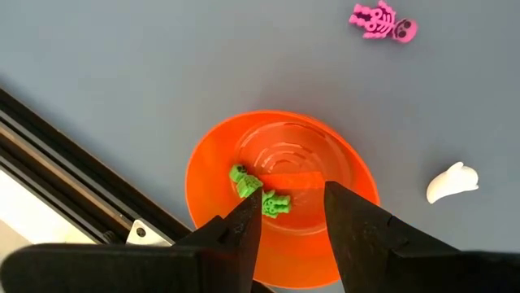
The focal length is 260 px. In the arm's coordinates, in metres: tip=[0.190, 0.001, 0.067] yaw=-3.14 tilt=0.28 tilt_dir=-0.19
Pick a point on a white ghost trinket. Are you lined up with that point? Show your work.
White ghost trinket: at (456, 181)
Where the gripper would land: (308, 145)
Error right in the picture ~ 0.089 m
Error up in the picture ~ -0.014 m
Picture right, in the arm's axes = (cos(yaw), sin(yaw)) = (cos(-3.14), sin(-3.14)) = (-1.000, -0.002)
Picture up, in the arm's axes = (-sin(yaw), cos(yaw)) = (0.002, -1.000)
Move = error right * picture right + error up * picture up = 0.089 * (-1.000, -0.002) + (-0.014) * (0.002, -1.000) = (-0.089, 0.014) m
Target = tip + move = (0.190, 0.001) + (-0.089, 0.014) = (0.101, 0.015) m
Distance to move = sqrt((-0.089)**2 + 0.014**2) = 0.090 m
Lined up (within 0.02 m)? 0.090 >= 0.02, so no
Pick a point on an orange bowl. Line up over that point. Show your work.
Orange bowl: at (291, 150)
Where the gripper would land: (308, 145)
Error right in the picture ~ -0.012 m
Error up in the picture ~ -0.006 m
Picture right, in the arm's axes = (cos(yaw), sin(yaw)) = (cos(-3.14), sin(-3.14)) = (-1.000, -0.002)
Picture up, in the arm's axes = (-sin(yaw), cos(yaw)) = (0.002, -1.000)
Move = error right * picture right + error up * picture up = -0.012 * (-1.000, -0.002) + (-0.006) * (0.002, -1.000) = (0.012, 0.006) m
Target = tip + move = (0.190, 0.001) + (0.012, 0.006) = (0.202, 0.007) m
Distance to move = sqrt(0.012**2 + 0.006**2) = 0.013 m
Lined up before the move (within 0.02 m)? 0.013 < 0.02, so yes
